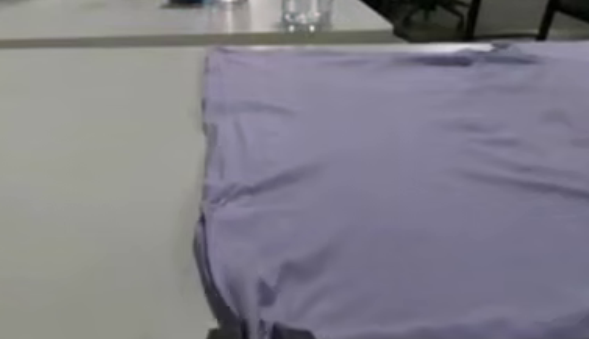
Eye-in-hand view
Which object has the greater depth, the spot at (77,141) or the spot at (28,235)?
spot at (77,141)
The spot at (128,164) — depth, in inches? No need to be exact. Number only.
14
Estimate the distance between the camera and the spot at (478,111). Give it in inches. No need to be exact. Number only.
19
